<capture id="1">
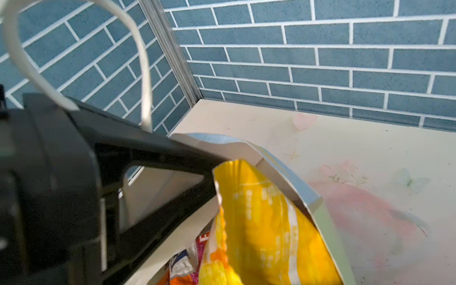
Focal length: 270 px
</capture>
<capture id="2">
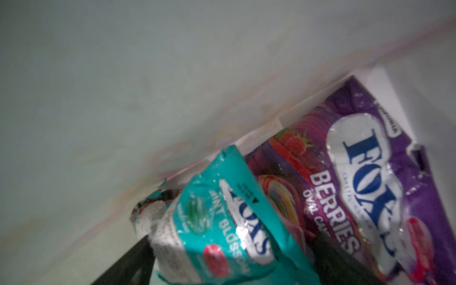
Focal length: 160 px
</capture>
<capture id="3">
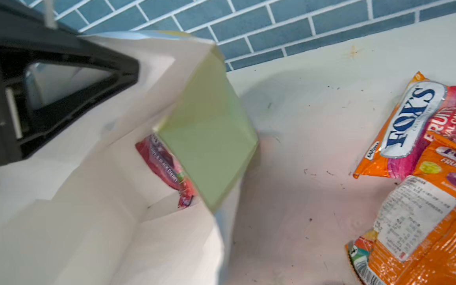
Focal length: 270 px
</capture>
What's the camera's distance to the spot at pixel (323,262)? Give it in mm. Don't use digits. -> Two hundred fifty-eight millimetres.
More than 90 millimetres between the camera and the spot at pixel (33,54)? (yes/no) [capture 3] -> Yes.
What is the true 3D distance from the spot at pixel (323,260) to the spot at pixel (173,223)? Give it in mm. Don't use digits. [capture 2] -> Seventy-nine millimetres.
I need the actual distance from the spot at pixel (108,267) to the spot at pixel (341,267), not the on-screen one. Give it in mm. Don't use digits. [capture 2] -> Three hundred ten millimetres.
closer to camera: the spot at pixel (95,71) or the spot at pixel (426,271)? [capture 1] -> The spot at pixel (426,271).
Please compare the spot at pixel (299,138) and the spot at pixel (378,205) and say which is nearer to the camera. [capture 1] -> The spot at pixel (378,205).
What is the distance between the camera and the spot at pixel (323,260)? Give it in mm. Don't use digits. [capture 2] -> Eighty-two millimetres.
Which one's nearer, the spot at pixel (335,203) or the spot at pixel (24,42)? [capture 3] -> The spot at pixel (24,42).
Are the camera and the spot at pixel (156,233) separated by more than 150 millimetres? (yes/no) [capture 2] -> No.
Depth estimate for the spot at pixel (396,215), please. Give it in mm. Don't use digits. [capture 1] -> Three hundred sixty-nine millimetres.
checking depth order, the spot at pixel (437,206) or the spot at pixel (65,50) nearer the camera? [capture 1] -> The spot at pixel (437,206).
